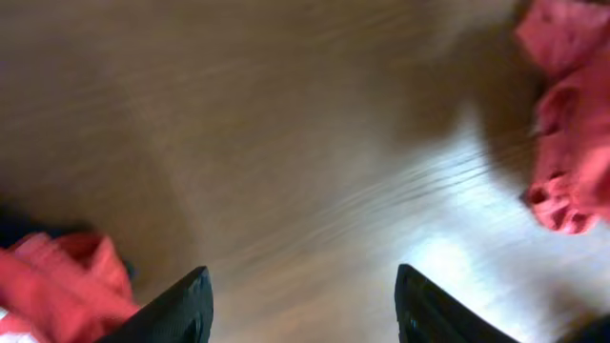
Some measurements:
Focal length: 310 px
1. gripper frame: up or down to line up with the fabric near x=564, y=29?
Up.
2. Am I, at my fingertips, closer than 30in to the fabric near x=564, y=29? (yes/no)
Yes.
